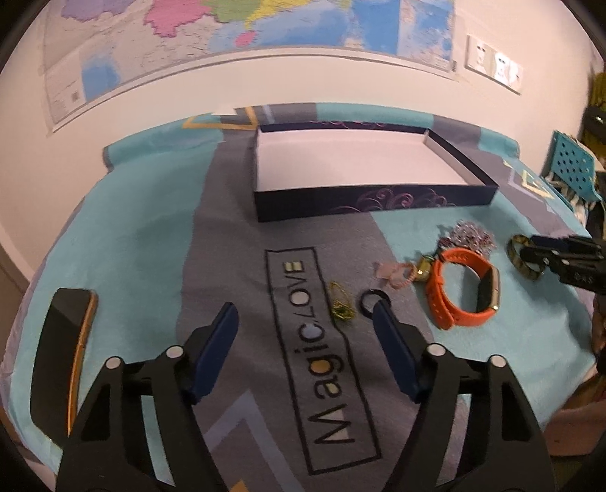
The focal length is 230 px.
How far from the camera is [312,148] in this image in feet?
1.005

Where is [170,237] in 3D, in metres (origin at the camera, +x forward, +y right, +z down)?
(0.189, -0.123, -0.007)

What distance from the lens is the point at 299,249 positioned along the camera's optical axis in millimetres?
183

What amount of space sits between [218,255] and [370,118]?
370 millimetres

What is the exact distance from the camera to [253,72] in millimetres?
311

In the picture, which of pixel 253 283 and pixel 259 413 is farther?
pixel 253 283

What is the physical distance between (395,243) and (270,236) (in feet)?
0.348

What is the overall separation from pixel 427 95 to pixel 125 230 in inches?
22.18

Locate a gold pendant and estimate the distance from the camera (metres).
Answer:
[341,309], 0.145 metres

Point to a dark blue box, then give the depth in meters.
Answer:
[371, 201], 0.206 meters

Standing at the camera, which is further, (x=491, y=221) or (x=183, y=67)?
(x=183, y=67)

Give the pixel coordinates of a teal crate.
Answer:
(568, 170)

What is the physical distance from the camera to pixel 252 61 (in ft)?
0.971

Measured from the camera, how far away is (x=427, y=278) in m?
0.154

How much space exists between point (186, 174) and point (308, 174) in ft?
0.526

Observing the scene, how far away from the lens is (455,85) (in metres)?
0.340

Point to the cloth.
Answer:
(152,246)

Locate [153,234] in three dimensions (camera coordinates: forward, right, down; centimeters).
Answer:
(19.1, -14.6, -1.0)

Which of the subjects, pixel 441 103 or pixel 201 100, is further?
pixel 441 103

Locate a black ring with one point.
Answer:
(369,301)

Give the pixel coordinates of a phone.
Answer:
(63,356)

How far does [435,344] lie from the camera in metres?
0.072

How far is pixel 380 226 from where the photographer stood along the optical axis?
20.3 centimetres
